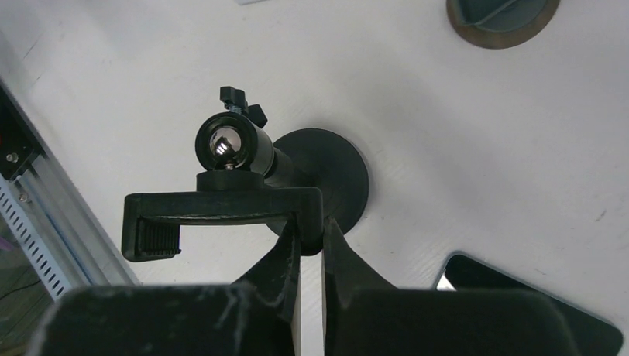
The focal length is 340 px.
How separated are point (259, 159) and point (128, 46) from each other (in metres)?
0.38

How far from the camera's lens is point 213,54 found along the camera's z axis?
0.39 meters

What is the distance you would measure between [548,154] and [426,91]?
0.408 ft

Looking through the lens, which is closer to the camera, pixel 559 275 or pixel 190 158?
pixel 559 275

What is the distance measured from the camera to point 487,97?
1.041 ft

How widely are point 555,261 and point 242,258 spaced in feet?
1.02

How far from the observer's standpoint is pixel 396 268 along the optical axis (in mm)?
334

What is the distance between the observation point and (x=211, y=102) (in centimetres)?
39.3

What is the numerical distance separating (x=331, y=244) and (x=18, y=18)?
2.032 ft

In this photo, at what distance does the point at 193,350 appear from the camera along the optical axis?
0.098ft

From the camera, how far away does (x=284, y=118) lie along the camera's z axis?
36.9cm

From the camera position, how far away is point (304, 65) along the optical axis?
1.197 feet

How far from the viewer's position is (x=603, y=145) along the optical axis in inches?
11.49

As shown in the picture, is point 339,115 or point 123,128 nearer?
point 339,115

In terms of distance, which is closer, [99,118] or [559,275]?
[559,275]

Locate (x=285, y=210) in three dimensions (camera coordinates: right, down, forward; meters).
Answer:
(-0.011, 0.013, 0.132)

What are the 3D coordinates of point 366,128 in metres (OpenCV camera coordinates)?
(0.053, -0.051, 0.346)
